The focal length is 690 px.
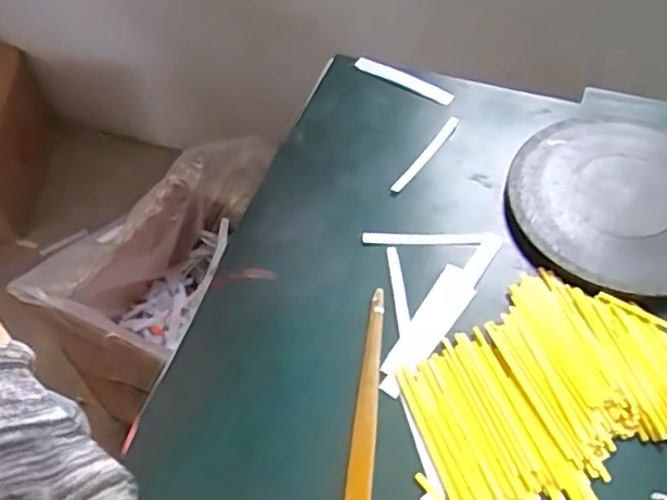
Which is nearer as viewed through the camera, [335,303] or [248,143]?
[335,303]

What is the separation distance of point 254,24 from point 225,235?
0.41 meters

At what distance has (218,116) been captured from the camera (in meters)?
1.49

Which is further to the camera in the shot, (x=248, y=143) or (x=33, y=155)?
(x=33, y=155)

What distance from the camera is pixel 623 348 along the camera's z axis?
1.607 ft

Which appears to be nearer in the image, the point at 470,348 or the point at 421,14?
the point at 470,348

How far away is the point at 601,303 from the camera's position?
514 mm

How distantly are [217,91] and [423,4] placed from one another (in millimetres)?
509

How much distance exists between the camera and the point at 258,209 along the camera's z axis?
0.57m

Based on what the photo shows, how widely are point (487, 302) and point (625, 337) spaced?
0.339 feet

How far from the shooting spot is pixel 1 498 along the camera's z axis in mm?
259

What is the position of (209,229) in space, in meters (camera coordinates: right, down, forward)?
(-0.216, -0.036, 1.213)

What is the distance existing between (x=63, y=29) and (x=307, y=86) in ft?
1.77

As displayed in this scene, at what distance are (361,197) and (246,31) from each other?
2.767 feet

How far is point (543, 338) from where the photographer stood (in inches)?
19.60

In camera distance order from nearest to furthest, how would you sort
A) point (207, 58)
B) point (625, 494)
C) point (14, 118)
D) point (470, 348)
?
point (625, 494), point (470, 348), point (207, 58), point (14, 118)

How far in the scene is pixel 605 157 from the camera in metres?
0.60

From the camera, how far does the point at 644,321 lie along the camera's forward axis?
505 millimetres

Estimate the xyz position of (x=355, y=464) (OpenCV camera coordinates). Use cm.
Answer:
(1.5, 14.9, 47.7)

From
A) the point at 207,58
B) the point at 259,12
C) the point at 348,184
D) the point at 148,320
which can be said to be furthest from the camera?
the point at 207,58

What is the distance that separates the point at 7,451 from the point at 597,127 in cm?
54.3

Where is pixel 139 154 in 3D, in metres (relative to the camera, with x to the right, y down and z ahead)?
(-0.448, -0.221, 1.611)

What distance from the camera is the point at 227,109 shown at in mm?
1475
